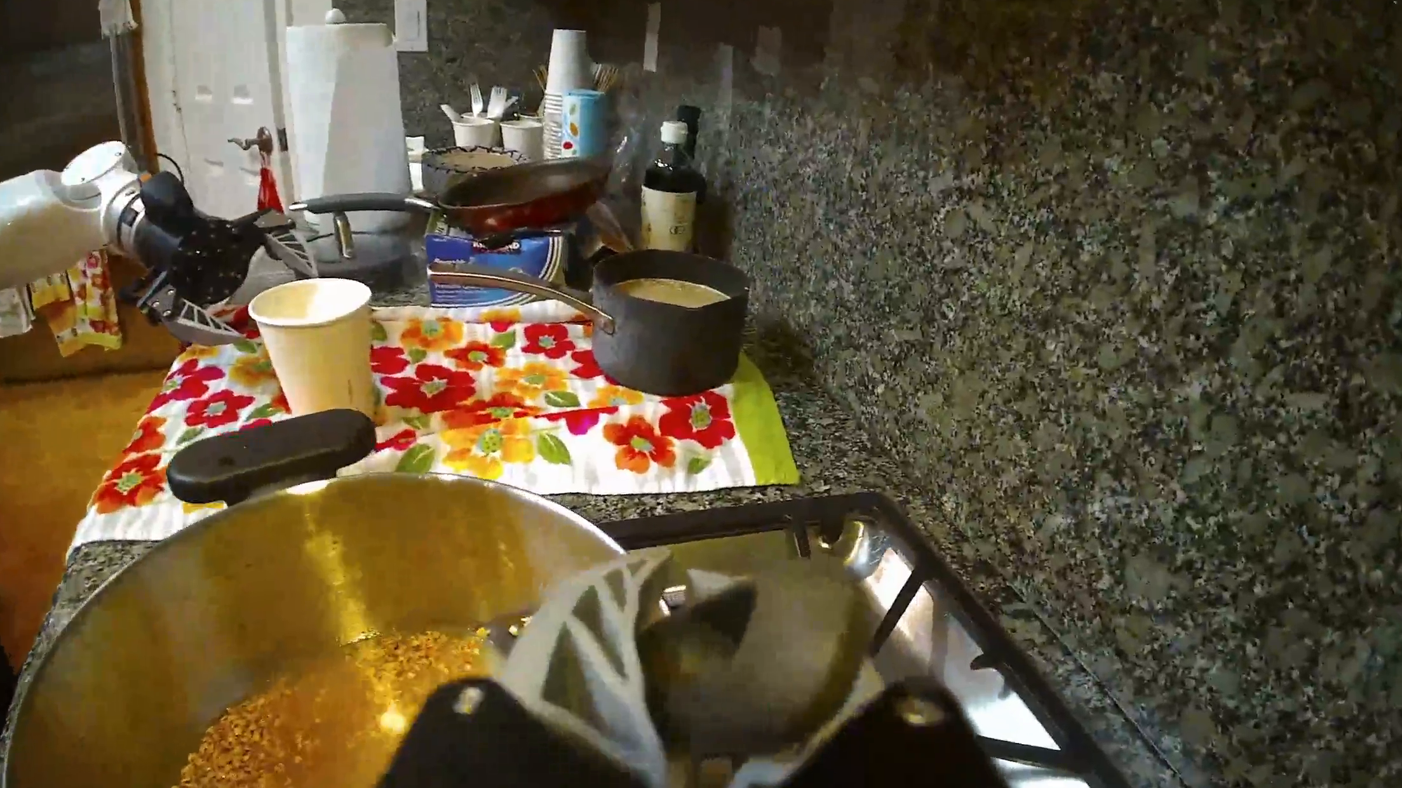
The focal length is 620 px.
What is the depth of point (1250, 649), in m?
0.250
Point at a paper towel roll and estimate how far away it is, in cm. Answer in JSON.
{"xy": [348, 144], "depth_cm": 75.9}
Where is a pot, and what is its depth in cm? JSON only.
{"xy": [664, 350], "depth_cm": 53.9}
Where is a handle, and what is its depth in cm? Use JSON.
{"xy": [461, 275], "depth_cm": 52.3}
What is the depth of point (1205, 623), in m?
0.275
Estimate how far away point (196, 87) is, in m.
1.467
